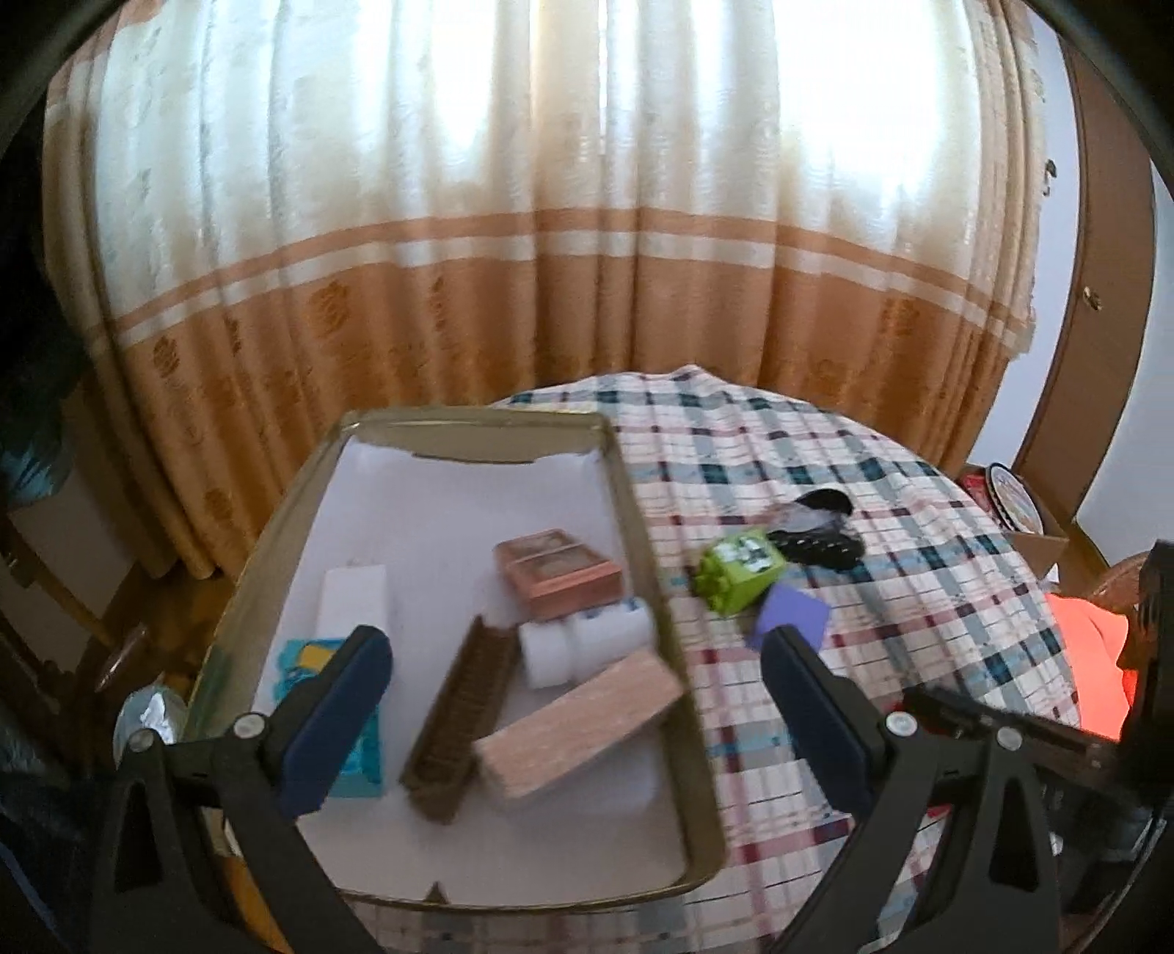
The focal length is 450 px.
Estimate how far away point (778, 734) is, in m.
0.181
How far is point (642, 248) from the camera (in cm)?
50.7
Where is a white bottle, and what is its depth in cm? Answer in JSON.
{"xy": [564, 650], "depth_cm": 17.8}
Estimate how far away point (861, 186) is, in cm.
46.0
